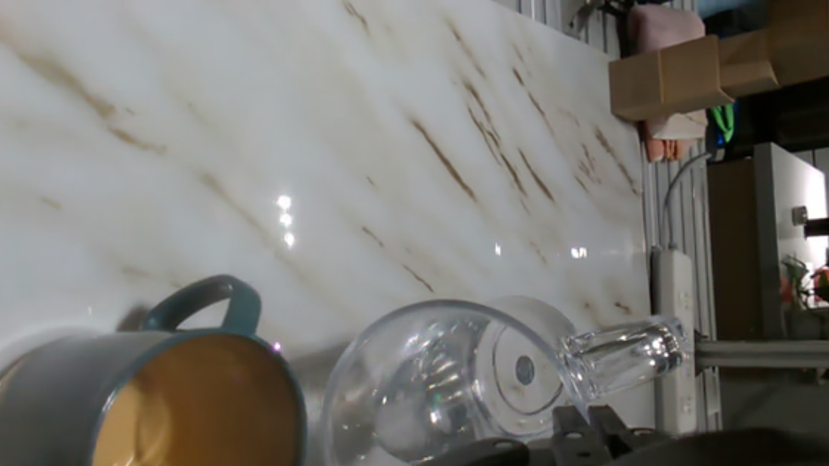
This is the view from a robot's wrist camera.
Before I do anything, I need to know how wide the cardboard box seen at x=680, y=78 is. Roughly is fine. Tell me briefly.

Best guess: 3in.

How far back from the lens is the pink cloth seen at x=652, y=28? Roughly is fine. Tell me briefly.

31in or so.

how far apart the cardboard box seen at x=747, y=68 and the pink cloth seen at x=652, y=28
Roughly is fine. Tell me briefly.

~6in

